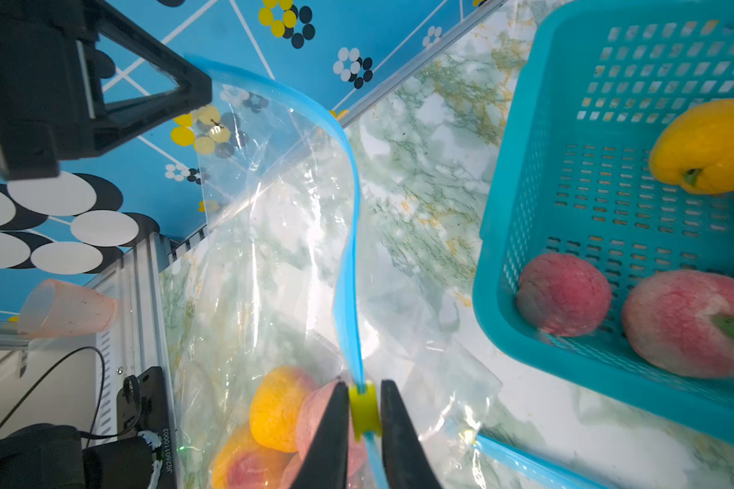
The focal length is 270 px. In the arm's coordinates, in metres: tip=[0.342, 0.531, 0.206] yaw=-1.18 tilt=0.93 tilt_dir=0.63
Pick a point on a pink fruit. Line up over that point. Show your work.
Pink fruit: pixel (563, 299)
Where the gripper would land: (357, 397)
Offset right in the picture ≈ 0.112 m
Offset up in the picture ≈ 0.053 m
Picture right, in the arm's axes = (cos(yaw), sin(yaw)) = (cos(-1.18), sin(-1.18)) = (0.381, -0.925)
Picture up, in the arm's axes = (-sin(yaw), cos(yaw)) = (0.925, 0.381)
Move = offset right × picture right + offset up × picture up = 0.112 × (0.381, -0.925) + 0.053 × (0.925, 0.381) = (0.092, -0.083) m
Target = tip + move = (0.342, 0.531) + (0.092, -0.083) = (0.434, 0.448) m
Length of the move = √(0.092² + (-0.083)²) = 0.124 m
Lined up already (within 0.02 m)? 0.124 ≥ 0.02, so no
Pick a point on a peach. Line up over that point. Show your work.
Peach: pixel (287, 386)
Where the gripper would land: (357, 397)
Offset right in the picture ≈ -0.119 m
Offset up in the picture ≈ -0.004 m
Picture right, in the arm's axes = (cos(yaw), sin(yaw)) = (cos(-1.18), sin(-1.18)) = (0.381, -0.925)
Picture up, in the arm's axes = (-sin(yaw), cos(yaw)) = (0.925, 0.381)
Move = offset right × picture right + offset up × picture up = -0.119 × (0.381, -0.925) + (-0.004) × (0.925, 0.381) = (-0.049, 0.109) m
Target = tip + move = (0.342, 0.531) + (-0.049, 0.109) = (0.293, 0.640) m
Length of the move = √((-0.049)² + 0.109²) = 0.120 m
Lined up already (within 0.02 m)? 0.120 ≥ 0.02, so no
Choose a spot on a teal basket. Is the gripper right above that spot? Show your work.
Teal basket: pixel (628, 62)
Where the gripper would land: (357, 397)
Offset right in the picture ≈ 0.202 m
Offset up in the picture ≈ 0.234 m
Picture right, in the arm's axes = (cos(yaw), sin(yaw)) = (cos(-1.18), sin(-1.18)) = (0.381, -0.925)
Picture up, in the arm's axes = (-sin(yaw), cos(yaw)) = (0.925, 0.381)
Move = offset right × picture right + offset up × picture up = 0.202 × (0.381, -0.925) + 0.234 × (0.925, 0.381) = (0.293, -0.098) m
Target = tip + move = (0.342, 0.531) + (0.293, -0.098) = (0.635, 0.433) m
Length of the move = √(0.293² + (-0.098)²) = 0.309 m
Lined up (within 0.02 m)? 0.309 ≥ 0.02, so no
